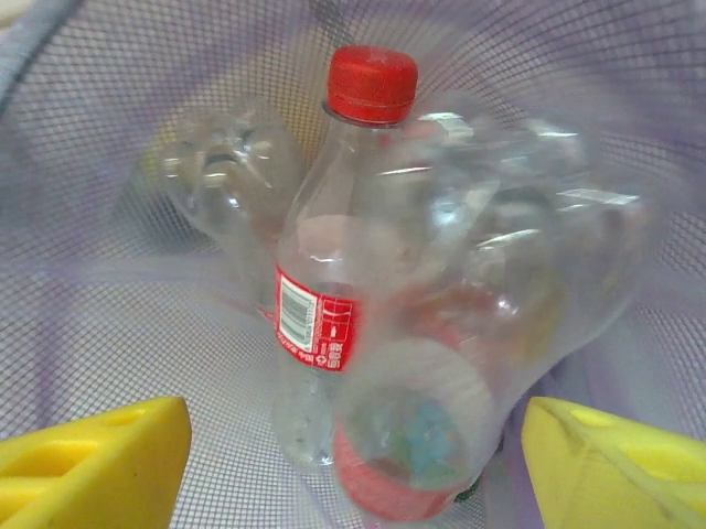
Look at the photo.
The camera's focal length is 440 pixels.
> I want to know how far the spot at pixel (110, 373) is from the camera.
Approx. 8.1 inches
> Depth-wise, the spot at pixel (71, 268) or the spot at pixel (175, 375): which comes first?
The spot at pixel (71, 268)
> Find the distance between the spot at pixel (109, 352) and the spot at pixel (206, 208).
Approx. 3.5 inches
> Which one is closer to the lens, the spot at pixel (206, 208) or the spot at pixel (421, 478), in this image?
The spot at pixel (421, 478)
> Depth estimate for the spot at pixel (109, 352), please.
Approx. 8.2 inches
> Check whether the distance from the camera to the spot at pixel (107, 142) is below 10 inches. (Y/N)
Y
> How long would a straight line from the spot at pixel (107, 142) to the spot at pixel (421, 478) be?
Approx. 7.2 inches
